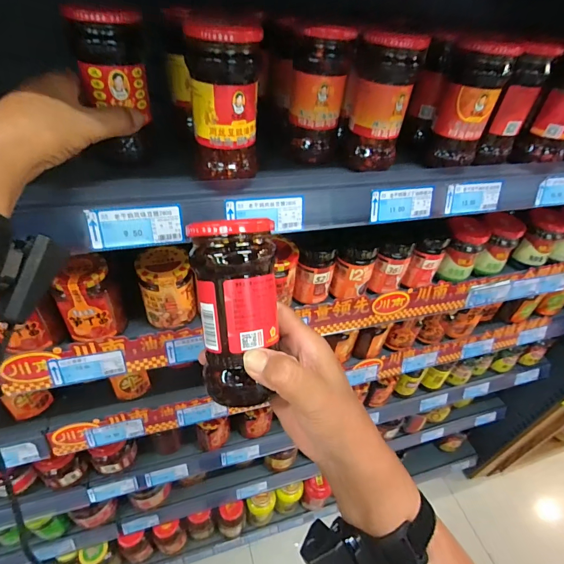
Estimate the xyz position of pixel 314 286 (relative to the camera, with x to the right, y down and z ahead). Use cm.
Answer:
(4.7, 0.6, 50.3)

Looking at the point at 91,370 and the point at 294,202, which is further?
the point at 91,370

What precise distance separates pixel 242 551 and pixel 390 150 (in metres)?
1.286

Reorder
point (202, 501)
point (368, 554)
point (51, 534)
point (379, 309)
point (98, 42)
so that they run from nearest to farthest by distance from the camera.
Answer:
point (368, 554) → point (98, 42) → point (379, 309) → point (51, 534) → point (202, 501)

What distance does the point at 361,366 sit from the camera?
68.1cm

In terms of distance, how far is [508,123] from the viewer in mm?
429

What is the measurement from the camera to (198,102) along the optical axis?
0.312 metres

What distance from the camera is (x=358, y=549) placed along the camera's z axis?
280 millimetres

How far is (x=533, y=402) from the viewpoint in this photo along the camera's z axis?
43.77 inches

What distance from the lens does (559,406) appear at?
3.491 ft

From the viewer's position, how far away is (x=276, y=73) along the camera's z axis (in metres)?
0.446

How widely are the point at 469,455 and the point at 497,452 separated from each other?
96 mm

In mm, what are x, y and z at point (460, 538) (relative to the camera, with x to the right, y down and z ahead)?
(664, 953, 1320)

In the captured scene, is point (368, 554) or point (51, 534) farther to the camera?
point (51, 534)

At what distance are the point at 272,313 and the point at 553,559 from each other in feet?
6.239

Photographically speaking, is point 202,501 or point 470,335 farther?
point 202,501

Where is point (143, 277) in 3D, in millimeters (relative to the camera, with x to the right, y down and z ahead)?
(-160, -5, 410)

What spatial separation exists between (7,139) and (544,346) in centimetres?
114.4

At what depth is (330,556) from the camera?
0.895 ft

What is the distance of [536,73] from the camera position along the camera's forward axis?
39.3cm

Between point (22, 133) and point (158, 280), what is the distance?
196 mm

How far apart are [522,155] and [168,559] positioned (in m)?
1.289

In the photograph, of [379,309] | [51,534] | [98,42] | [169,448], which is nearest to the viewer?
[98,42]
